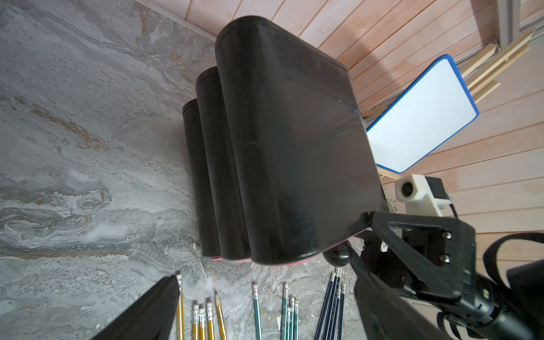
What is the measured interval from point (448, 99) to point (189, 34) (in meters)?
0.508

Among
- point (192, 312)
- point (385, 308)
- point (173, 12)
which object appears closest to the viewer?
point (385, 308)

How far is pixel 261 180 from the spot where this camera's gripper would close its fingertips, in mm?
68

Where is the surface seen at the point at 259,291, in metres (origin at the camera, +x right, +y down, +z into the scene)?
(-0.011, 0.172, 0.298)

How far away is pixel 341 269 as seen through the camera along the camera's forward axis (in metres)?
0.428

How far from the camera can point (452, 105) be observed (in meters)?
0.395

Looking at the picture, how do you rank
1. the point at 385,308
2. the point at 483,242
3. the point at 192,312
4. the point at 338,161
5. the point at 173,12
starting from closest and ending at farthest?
the point at 385,308, the point at 338,161, the point at 192,312, the point at 173,12, the point at 483,242

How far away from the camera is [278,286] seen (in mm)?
321

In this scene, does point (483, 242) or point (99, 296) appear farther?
point (483, 242)

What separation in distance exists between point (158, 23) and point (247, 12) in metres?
0.161

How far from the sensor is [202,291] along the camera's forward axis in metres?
0.250

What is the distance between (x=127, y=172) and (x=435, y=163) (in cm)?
82.1

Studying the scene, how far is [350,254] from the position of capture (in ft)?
0.832

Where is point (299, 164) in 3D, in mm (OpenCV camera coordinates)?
(25, -7, 150)

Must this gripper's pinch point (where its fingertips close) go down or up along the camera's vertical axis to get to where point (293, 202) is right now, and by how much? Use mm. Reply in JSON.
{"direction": "up", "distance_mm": 30}

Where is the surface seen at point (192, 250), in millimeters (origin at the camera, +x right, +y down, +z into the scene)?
(-99, 96, 256)

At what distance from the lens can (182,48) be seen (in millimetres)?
324

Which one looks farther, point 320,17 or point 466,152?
point 466,152

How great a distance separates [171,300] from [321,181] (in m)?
0.126

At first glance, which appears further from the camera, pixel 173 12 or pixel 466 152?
pixel 466 152

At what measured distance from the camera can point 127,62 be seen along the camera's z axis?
0.868ft

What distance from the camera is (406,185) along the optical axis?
254 mm

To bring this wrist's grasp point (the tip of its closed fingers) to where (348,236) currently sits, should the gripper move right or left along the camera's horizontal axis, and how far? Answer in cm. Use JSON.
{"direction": "right", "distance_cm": 7.2}

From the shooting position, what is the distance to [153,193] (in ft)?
0.804

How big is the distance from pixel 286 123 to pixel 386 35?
503 millimetres

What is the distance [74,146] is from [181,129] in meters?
0.120

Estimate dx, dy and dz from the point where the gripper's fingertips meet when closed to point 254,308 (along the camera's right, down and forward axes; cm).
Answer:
(-1.8, 13.8, 19.0)
